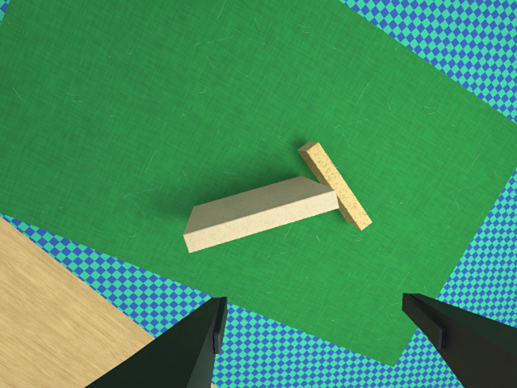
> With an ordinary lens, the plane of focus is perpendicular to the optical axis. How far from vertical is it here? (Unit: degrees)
77 deg
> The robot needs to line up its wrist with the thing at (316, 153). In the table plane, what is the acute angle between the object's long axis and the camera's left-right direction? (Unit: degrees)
53 deg
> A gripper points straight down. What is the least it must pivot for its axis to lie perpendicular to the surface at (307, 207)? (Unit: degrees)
0 deg
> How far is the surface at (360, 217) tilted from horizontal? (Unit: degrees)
0 deg
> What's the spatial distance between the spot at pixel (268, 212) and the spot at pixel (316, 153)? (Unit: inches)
5 in
